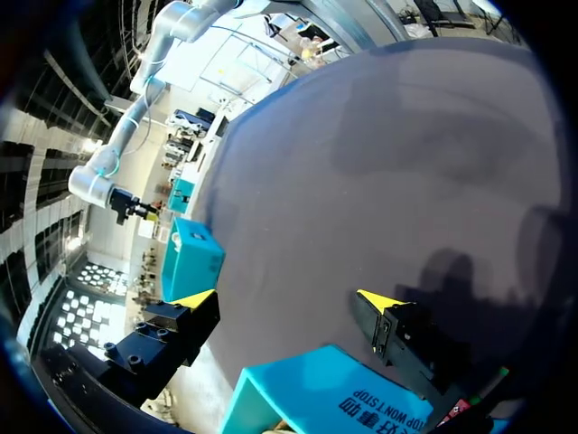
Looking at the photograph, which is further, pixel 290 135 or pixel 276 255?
pixel 290 135

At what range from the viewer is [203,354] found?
511mm

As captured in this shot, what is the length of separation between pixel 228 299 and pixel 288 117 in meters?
0.537

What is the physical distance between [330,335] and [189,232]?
544mm

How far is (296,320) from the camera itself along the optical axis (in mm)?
285

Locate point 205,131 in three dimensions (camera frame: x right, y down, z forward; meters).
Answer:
(-1.844, -2.026, 3.692)

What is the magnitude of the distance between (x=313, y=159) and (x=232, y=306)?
39.8cm

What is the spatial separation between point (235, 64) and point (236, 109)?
39.50 inches

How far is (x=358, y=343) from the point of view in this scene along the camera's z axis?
199 mm

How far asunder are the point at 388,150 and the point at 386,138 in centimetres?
2.4

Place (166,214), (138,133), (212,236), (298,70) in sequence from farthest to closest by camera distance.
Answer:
(166,214) → (138,133) → (298,70) → (212,236)

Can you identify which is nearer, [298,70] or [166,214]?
[298,70]

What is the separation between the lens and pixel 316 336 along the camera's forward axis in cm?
24.8

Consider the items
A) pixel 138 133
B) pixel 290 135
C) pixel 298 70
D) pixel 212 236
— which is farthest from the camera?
pixel 138 133

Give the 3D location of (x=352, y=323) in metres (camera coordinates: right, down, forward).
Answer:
(0.086, 0.134, 0.216)

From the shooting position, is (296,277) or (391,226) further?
(296,277)

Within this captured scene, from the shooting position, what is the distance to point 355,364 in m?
0.177

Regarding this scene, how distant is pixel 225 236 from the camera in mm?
575

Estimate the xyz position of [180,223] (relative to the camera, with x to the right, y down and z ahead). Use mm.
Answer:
(-407, 9, 647)

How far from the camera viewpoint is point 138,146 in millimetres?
5090

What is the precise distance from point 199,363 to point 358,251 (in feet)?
2.388

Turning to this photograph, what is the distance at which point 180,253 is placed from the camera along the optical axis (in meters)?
0.463

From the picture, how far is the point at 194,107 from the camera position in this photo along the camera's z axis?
4.177 metres
